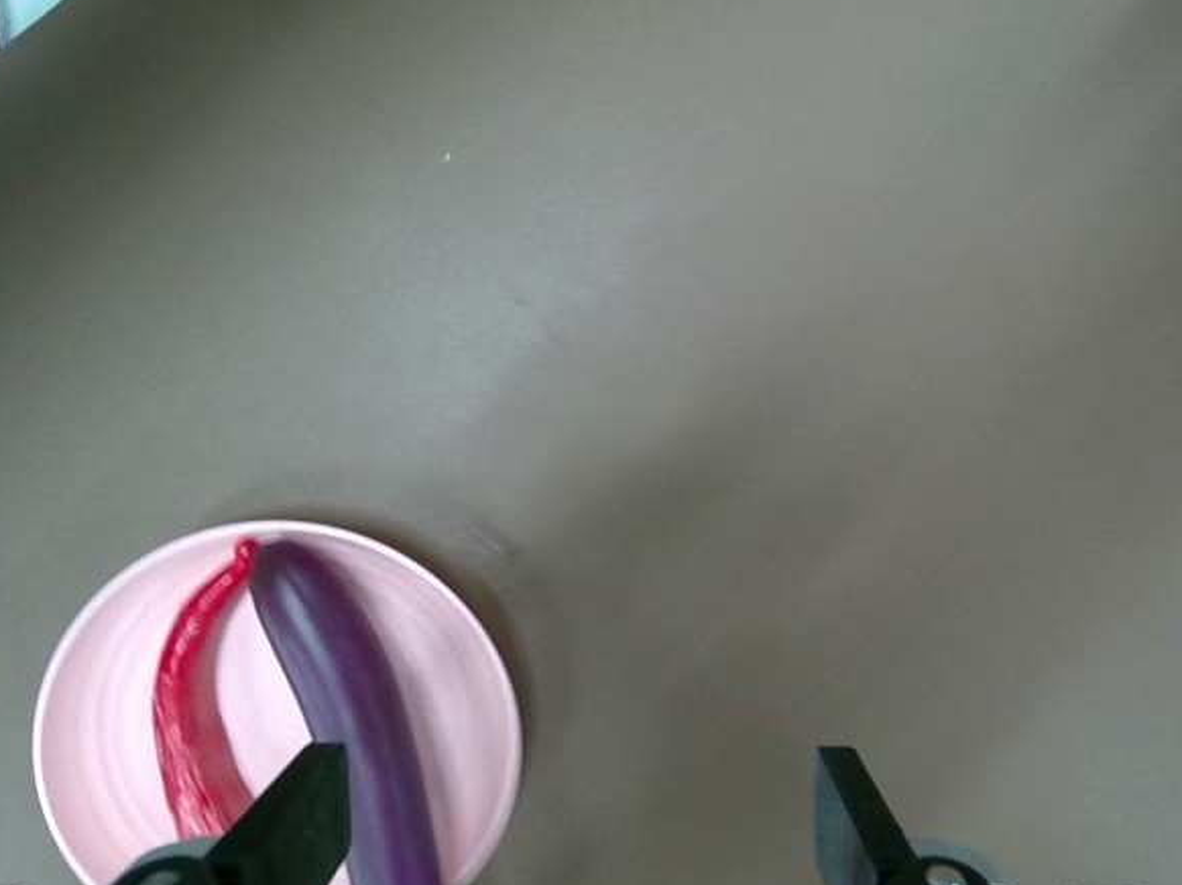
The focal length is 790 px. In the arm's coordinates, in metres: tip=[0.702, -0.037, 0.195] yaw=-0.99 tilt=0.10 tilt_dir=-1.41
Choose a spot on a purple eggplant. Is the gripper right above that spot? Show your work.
Purple eggplant: at (318, 629)
Going straight down, the gripper lands at: (572, 542)
Error right in the picture ~ -0.103 m
Error up in the picture ~ -0.021 m
Picture right, in the arm's axes = (cos(yaw), sin(yaw)) = (cos(-0.99), sin(-0.99)) = (0.549, -0.836)
Picture up, in the arm's axes = (-sin(yaw), cos(yaw)) = (0.836, 0.549)
Move = error right * picture right + error up * picture up = -0.103 * (0.549, -0.836) + (-0.021) * (0.836, 0.549) = (-0.074, 0.075) m
Goal = tip + move = (0.702, -0.037) + (-0.074, 0.075) = (0.628, 0.038) m
Distance to move = sqrt((-0.074)**2 + 0.075**2) = 0.105 m
Lined up (within 0.02 m)? 0.105 >= 0.02, so no
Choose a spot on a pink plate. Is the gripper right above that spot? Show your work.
Pink plate: at (92, 739)
Going straight down, the gripper lands at: (572, 542)
Error right in the picture ~ -0.212 m
Error up in the picture ~ -0.075 m
Picture right, in the arm's axes = (cos(yaw), sin(yaw)) = (cos(-0.99), sin(-0.99)) = (0.549, -0.836)
Picture up, in the arm's axes = (-sin(yaw), cos(yaw)) = (0.836, 0.549)
Move = error right * picture right + error up * picture up = -0.212 * (0.549, -0.836) + (-0.075) * (0.836, 0.549) = (-0.179, 0.136) m
Goal = tip + move = (0.702, -0.037) + (-0.179, 0.136) = (0.523, 0.099) m
Distance to move = sqrt((-0.179)**2 + 0.136**2) = 0.225 m
Lined up (within 0.02 m)? 0.225 >= 0.02, so no
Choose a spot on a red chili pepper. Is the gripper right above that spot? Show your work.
Red chili pepper: at (206, 792)
Going straight down, the gripper lands at: (572, 542)
Error right in the picture ~ -0.161 m
Error up in the picture ~ -0.095 m
Picture right, in the arm's axes = (cos(yaw), sin(yaw)) = (cos(-0.99), sin(-0.99)) = (0.549, -0.836)
Picture up, in the arm's axes = (-sin(yaw), cos(yaw)) = (0.836, 0.549)
Move = error right * picture right + error up * picture up = -0.161 * (0.549, -0.836) + (-0.095) * (0.836, 0.549) = (-0.168, 0.082) m
Goal = tip + move = (0.702, -0.037) + (-0.168, 0.082) = (0.534, 0.045) m
Distance to move = sqrt((-0.168)**2 + 0.082**2) = 0.187 m
Lined up (within 0.02 m)? 0.187 >= 0.02, so no
